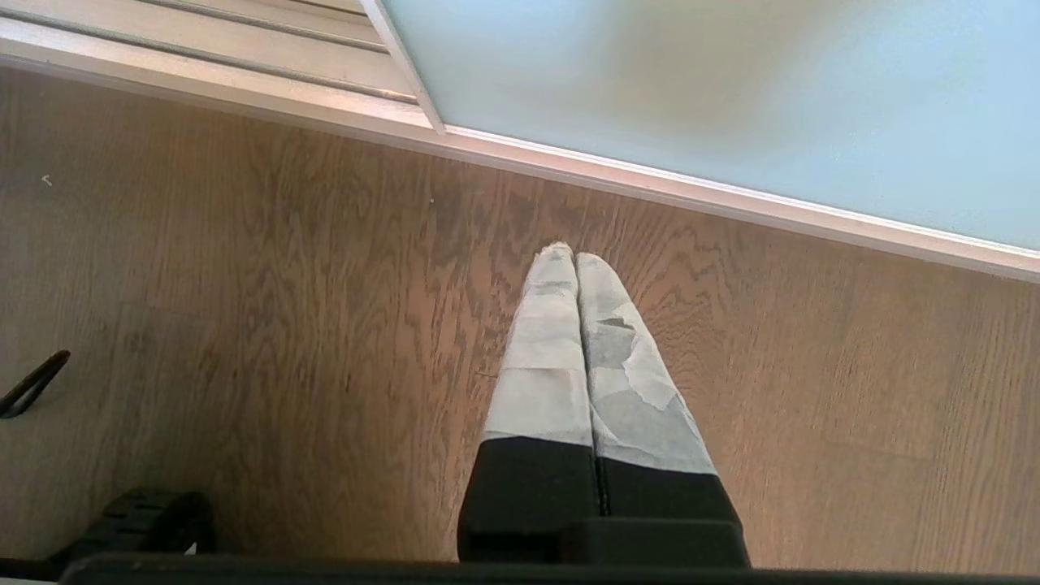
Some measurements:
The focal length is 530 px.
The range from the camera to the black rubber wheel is 49.5 centimeters.
